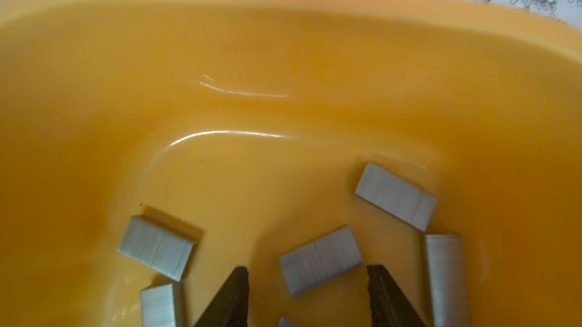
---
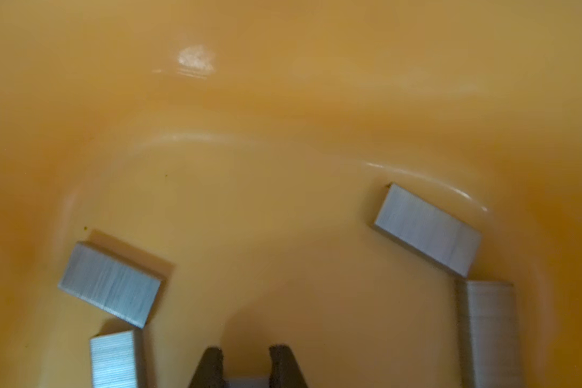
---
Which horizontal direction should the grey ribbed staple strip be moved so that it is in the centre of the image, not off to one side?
right
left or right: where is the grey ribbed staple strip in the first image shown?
right
